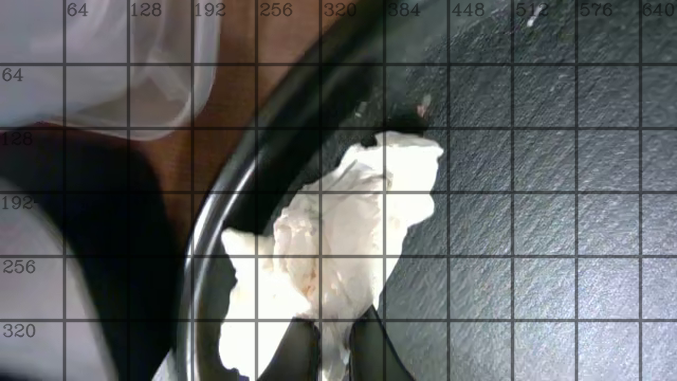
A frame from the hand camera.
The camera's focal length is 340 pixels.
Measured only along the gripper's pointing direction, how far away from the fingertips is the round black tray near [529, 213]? ~1.1 cm
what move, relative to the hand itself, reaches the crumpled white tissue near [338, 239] Right by 0.1 cm, up by 2.3 cm, forward by 0.3 cm
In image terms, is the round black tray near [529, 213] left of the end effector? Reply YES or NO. NO
